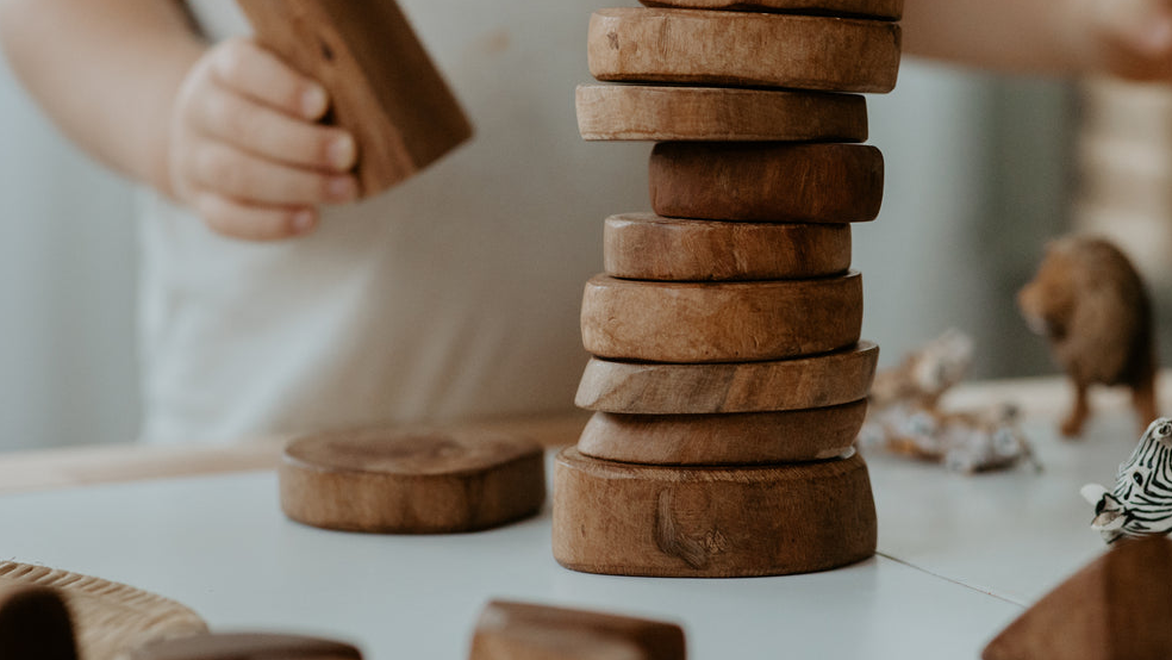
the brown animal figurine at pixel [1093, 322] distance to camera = 855 millimetres
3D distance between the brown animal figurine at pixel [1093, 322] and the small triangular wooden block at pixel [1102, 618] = 267 millimetres
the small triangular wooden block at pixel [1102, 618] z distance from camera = 596 millimetres
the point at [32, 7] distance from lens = 971 millimetres
